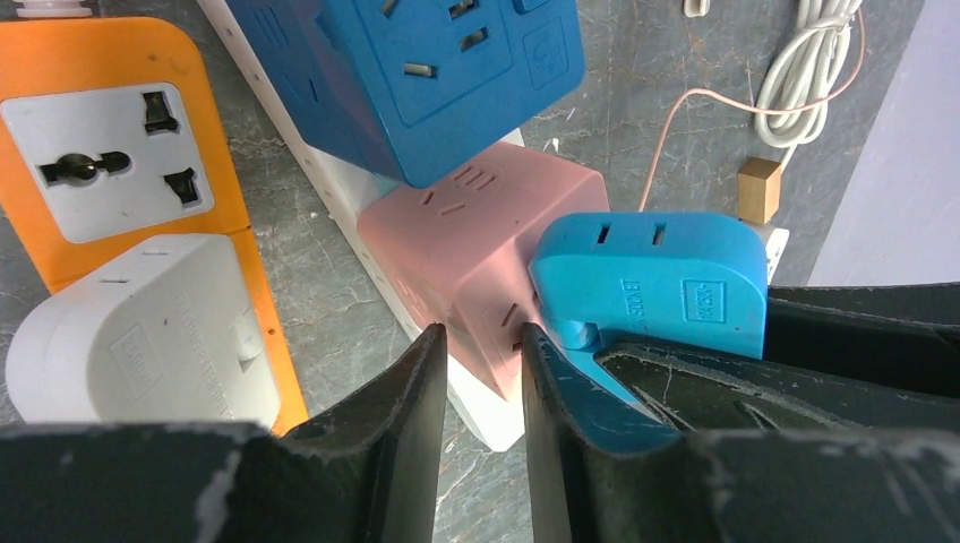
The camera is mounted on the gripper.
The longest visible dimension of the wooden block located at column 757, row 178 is 5.5 cm.
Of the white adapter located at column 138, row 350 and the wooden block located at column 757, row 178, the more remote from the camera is the wooden block.
